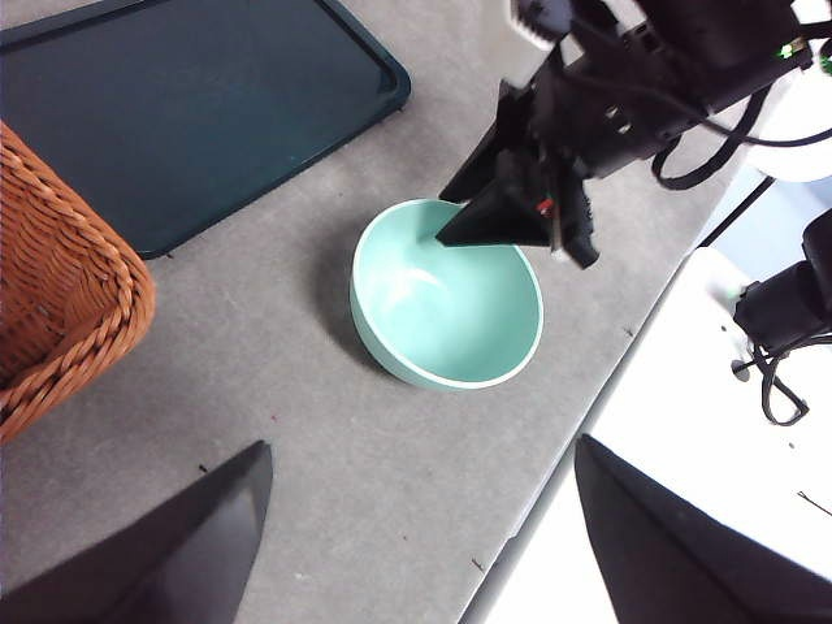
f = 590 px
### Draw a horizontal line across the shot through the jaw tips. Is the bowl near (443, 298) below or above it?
above

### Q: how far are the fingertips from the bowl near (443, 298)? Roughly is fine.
11 inches

